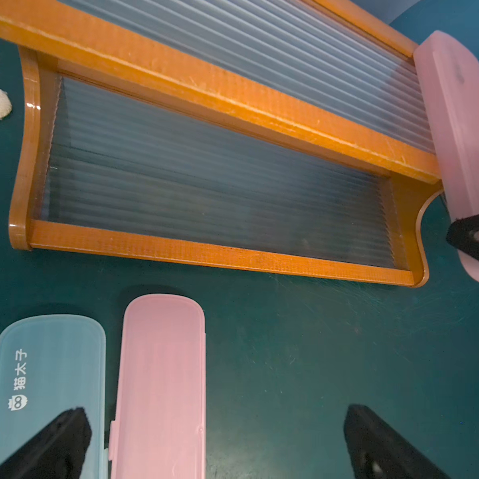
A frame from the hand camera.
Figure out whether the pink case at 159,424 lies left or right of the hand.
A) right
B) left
B
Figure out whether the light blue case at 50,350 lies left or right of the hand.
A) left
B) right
A
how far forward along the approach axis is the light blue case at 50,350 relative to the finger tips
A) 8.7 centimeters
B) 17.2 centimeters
A
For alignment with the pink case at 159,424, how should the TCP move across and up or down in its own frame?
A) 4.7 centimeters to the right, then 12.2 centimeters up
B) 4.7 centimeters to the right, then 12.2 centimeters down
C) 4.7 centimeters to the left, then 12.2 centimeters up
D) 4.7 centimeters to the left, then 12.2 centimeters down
D
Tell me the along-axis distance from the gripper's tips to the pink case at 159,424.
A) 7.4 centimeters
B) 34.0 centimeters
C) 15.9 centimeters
A
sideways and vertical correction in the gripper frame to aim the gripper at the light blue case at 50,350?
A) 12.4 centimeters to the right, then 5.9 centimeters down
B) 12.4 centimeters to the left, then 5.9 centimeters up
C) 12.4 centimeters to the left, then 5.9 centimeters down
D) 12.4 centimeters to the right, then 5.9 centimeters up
C
